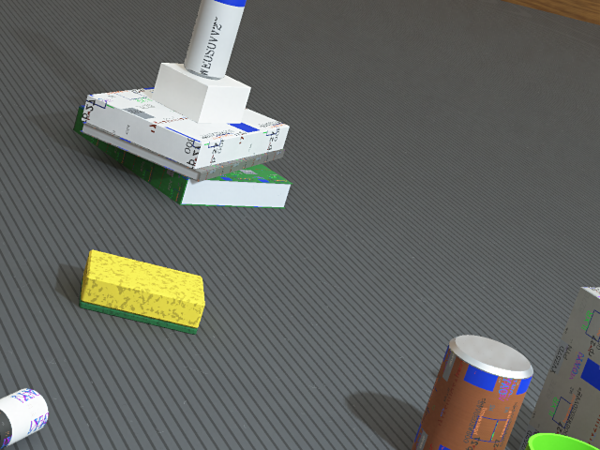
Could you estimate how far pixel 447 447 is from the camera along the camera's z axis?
1.194 m

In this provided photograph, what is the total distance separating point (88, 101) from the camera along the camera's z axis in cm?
173.9

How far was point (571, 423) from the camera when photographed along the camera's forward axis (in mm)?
1250

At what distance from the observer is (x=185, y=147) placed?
66.59 inches

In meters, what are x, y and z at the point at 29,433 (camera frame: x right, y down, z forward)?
(-0.197, 0.152, 1.048)

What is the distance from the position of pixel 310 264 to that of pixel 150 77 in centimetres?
74.6

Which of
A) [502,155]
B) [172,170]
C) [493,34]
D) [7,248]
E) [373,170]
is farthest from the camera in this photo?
[493,34]

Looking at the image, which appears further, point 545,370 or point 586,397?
point 545,370

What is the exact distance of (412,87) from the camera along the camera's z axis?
2880mm

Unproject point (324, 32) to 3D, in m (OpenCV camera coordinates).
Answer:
(0.055, -0.428, 3.200)

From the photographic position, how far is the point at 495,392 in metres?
1.174

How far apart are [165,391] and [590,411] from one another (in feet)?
1.192

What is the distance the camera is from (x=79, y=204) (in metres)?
1.595

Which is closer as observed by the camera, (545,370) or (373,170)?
(545,370)

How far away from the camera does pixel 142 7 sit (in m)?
2.823

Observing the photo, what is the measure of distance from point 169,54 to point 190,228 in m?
0.908

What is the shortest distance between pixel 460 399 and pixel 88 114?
73.4cm
